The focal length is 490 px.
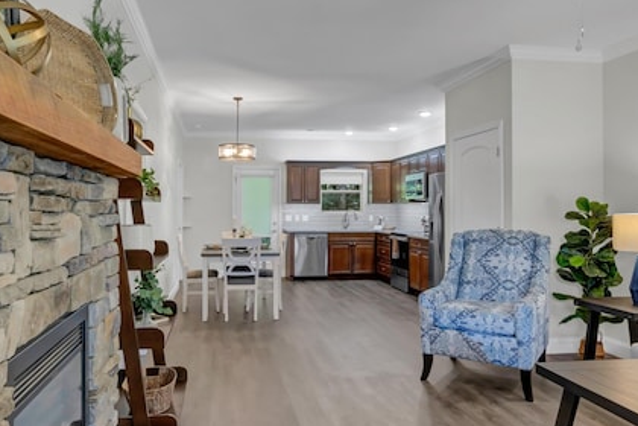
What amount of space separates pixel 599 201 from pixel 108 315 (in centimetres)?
435

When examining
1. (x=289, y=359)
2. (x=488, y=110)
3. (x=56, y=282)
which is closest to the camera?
(x=56, y=282)

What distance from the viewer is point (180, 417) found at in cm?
279

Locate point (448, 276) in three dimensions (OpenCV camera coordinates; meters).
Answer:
(1.01, 0.50, 3.98)

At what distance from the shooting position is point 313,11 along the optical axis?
11.2ft

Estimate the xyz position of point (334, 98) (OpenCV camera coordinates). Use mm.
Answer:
(176, -1392, 6065)

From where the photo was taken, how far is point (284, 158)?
8991 mm

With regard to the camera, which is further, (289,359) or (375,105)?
(375,105)

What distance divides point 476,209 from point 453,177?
20.3 inches

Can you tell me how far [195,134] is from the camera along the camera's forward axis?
8.47 metres

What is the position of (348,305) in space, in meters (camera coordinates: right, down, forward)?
(0.36, 1.17, 6.29)

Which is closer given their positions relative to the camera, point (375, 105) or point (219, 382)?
point (219, 382)

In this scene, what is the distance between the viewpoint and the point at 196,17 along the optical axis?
3.46 metres

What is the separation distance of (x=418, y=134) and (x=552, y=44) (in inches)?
166

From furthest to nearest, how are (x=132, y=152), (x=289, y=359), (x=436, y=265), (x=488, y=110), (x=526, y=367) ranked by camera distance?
(x=436, y=265) > (x=488, y=110) > (x=289, y=359) > (x=526, y=367) > (x=132, y=152)

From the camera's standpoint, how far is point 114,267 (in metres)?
1.87

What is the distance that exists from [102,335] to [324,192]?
7.54 m

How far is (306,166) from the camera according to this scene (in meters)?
8.84

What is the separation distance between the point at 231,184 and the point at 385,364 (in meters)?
5.52

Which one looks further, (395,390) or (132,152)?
(395,390)

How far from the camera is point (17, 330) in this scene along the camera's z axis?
99 centimetres

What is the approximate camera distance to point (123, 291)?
2.21m

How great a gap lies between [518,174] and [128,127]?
11.1 ft
